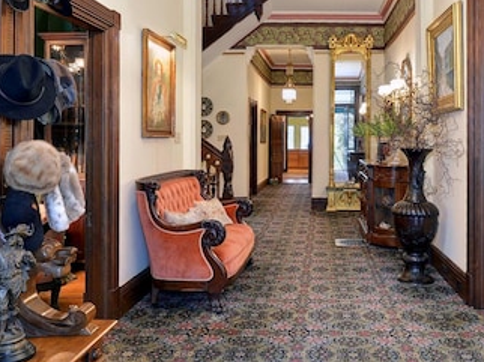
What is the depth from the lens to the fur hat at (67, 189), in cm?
178.6
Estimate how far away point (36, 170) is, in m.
1.681
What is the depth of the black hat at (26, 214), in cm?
172.8
